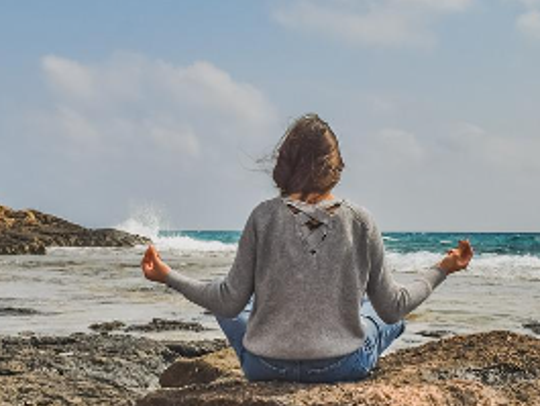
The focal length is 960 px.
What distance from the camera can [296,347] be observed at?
3.88 m

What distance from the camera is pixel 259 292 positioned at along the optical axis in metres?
3.93

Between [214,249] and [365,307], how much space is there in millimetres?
50788

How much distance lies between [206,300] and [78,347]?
195 inches

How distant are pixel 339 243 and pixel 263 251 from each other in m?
0.31

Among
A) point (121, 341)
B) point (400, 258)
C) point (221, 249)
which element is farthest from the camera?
point (221, 249)

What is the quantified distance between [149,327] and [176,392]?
6.75 meters

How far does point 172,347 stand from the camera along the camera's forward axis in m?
8.76

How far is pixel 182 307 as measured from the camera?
1393 cm

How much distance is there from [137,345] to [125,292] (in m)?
7.93

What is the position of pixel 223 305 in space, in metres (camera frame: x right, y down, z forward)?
(-0.20, 0.43, 4.04)

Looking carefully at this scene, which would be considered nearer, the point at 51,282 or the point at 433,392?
the point at 433,392

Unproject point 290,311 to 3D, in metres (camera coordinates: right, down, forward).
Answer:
(0.08, 0.44, 3.88)

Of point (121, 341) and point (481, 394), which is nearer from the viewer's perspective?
point (481, 394)

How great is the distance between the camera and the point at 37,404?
5783 mm

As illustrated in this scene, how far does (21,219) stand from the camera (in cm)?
5446

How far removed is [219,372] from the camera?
4.76 m

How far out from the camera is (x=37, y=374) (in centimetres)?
695

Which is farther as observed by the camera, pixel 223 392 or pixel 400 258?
pixel 400 258

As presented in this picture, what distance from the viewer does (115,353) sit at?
8.29 metres

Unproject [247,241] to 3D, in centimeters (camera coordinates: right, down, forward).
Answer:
(-9, 16, 395)

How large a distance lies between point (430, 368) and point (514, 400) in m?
0.59

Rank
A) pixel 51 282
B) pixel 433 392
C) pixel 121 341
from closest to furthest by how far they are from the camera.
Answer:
pixel 433 392 < pixel 121 341 < pixel 51 282
